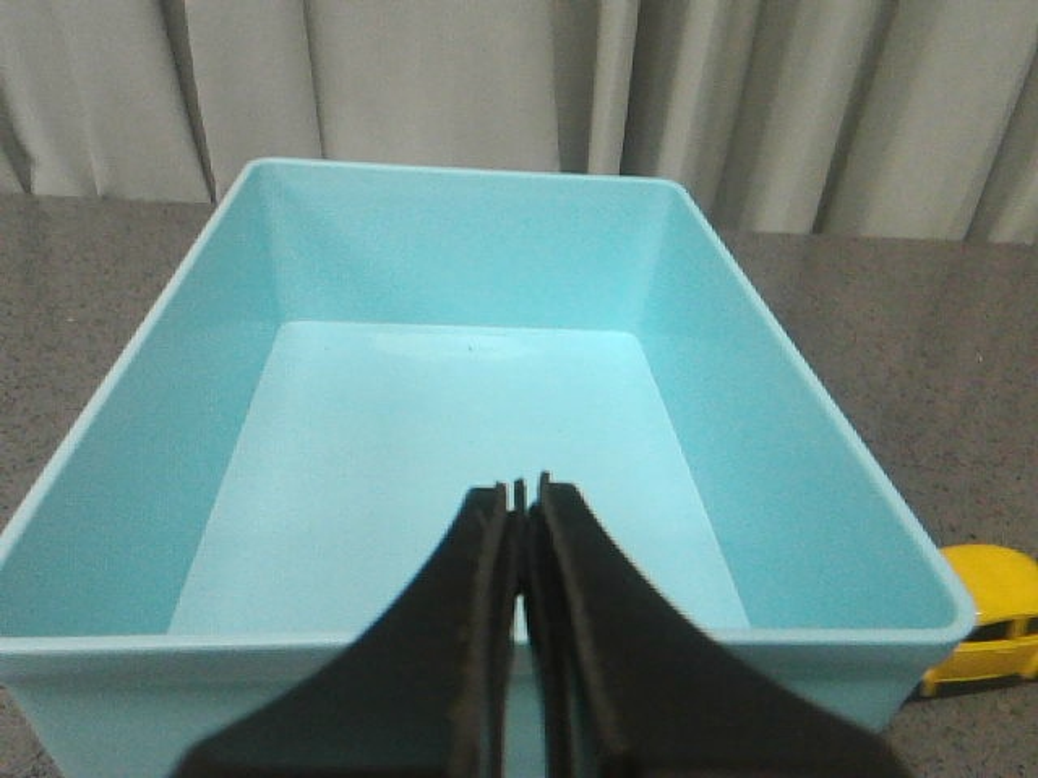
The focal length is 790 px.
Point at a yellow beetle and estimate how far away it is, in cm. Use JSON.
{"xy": [999, 576], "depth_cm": 29.4}
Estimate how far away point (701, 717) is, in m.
0.063
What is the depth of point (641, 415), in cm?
42.5
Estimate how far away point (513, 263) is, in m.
0.468
